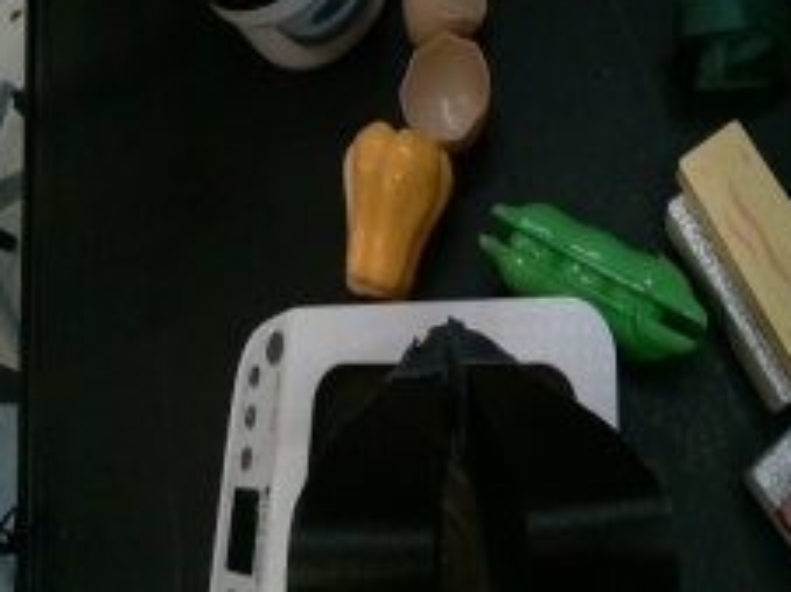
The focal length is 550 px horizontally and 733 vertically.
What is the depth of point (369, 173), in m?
0.242
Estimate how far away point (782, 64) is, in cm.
22.2
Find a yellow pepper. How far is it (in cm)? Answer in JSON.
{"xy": [400, 187], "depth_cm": 23.9}
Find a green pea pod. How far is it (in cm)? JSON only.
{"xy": [652, 310], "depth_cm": 21.0}
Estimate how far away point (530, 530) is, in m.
0.073
